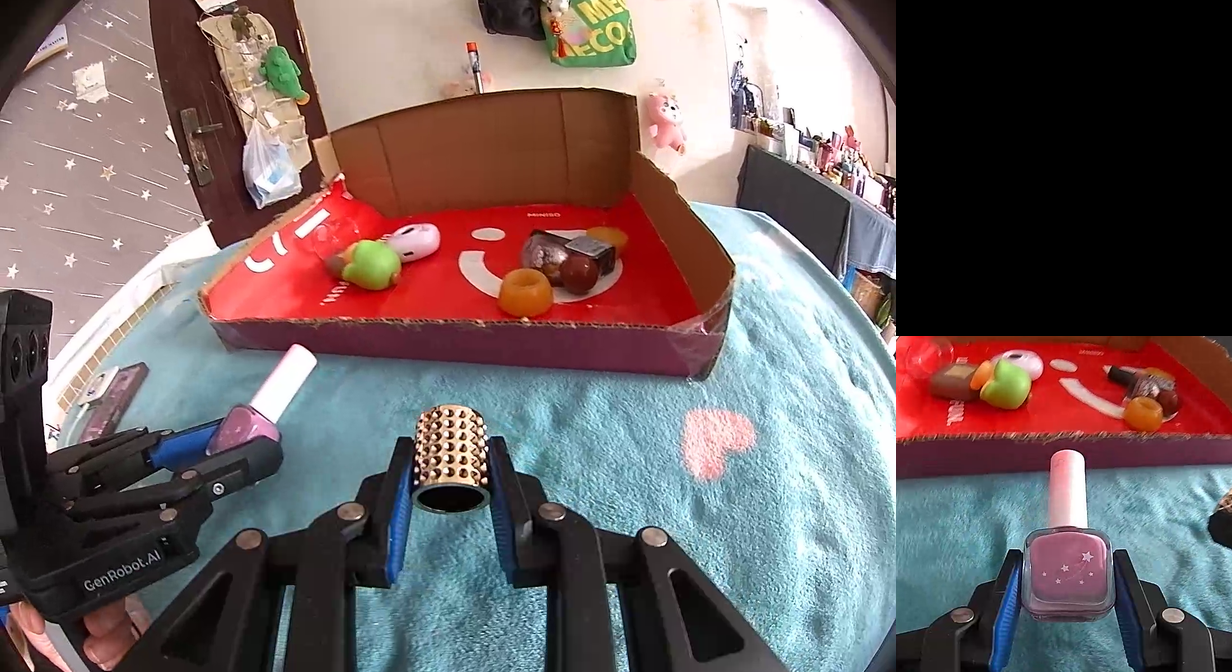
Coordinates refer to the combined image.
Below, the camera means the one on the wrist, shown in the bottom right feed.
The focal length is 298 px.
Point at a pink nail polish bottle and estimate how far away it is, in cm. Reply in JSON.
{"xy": [1067, 575], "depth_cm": 10.5}
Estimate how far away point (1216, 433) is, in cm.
27.8
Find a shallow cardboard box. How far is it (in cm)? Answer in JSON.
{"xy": [1040, 457], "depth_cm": 18.4}
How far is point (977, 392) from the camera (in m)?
0.239
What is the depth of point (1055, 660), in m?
0.117
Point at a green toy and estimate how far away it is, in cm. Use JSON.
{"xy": [1007, 385], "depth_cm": 22.2}
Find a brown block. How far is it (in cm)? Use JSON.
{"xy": [955, 382], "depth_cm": 23.5}
